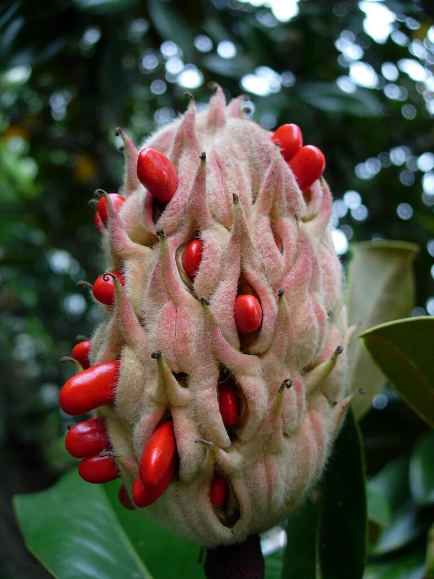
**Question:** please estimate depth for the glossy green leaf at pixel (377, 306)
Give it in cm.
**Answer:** Close to 23.5 cm.

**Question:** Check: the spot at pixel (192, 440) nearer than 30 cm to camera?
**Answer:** yep

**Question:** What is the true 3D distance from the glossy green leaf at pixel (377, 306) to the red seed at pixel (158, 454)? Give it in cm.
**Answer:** About 10.3 cm, straight-line.

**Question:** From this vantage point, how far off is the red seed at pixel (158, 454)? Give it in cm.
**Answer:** Maybe 15.2 cm.

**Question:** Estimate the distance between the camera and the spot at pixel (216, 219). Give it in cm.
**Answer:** Maybe 16.7 cm.

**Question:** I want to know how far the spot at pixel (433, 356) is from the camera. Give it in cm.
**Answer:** The spot at pixel (433, 356) sits about 18.3 cm away.

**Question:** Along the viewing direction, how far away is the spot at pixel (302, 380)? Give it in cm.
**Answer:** It's 16.6 cm away.

